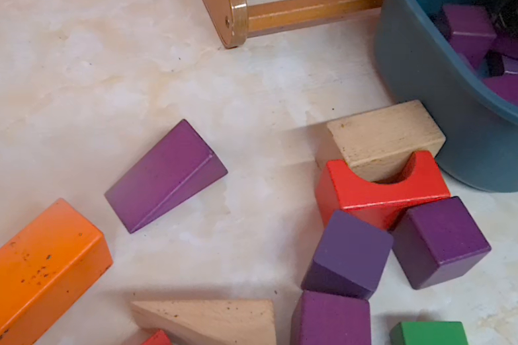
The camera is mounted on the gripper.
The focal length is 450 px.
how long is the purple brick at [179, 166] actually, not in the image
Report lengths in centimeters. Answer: about 5.9 centimeters
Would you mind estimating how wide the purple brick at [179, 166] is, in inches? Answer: about 1.2 inches
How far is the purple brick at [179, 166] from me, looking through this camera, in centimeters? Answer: about 23.2 centimeters
